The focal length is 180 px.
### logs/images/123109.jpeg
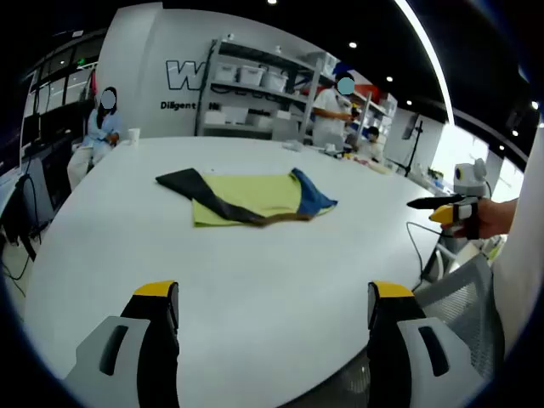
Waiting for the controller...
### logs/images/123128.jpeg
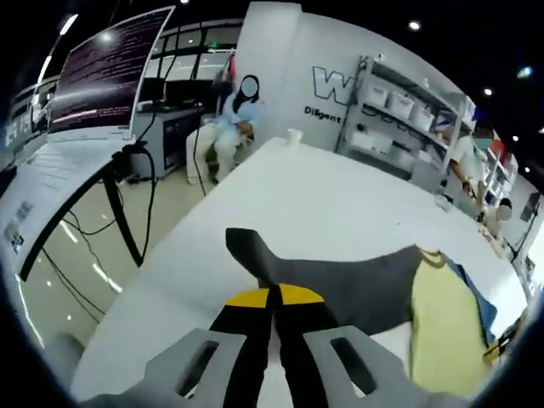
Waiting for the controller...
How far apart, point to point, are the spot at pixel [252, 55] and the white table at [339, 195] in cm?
Approx. 241.5 centimeters.
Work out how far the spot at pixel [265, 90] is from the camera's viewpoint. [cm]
Approx. 207.9 centimeters.
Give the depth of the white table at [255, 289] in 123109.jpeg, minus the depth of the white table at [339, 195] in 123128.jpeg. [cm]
-26.0 centimeters.
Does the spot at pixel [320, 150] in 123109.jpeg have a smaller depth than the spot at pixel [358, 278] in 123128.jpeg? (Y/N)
N.
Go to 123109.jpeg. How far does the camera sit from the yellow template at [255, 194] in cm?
Approx. 46.3 centimeters.
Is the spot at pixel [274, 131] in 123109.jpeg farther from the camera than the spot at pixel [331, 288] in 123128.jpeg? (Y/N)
Y.
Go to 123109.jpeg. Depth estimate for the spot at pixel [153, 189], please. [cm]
Approx. 38.2 centimeters.
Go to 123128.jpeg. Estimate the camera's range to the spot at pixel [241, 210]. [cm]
Approx. 34.5 centimeters.
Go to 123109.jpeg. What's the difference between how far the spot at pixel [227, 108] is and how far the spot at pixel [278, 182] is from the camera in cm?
Approx. 160.1 centimeters.
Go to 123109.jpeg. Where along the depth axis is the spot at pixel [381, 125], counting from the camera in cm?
Approx. 385.0 centimeters.
